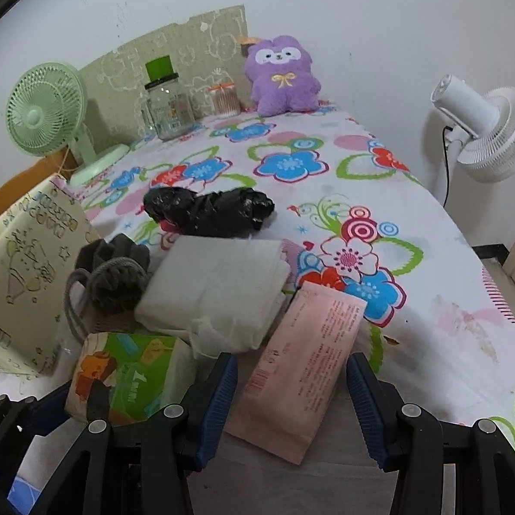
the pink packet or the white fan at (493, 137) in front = The pink packet
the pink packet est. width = 3.8 cm
